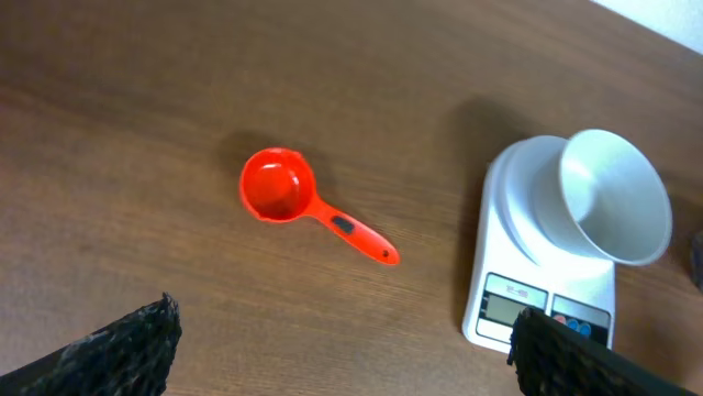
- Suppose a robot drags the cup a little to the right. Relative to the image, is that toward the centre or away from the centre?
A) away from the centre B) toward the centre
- A
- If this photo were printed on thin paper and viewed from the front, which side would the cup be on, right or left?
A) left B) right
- B
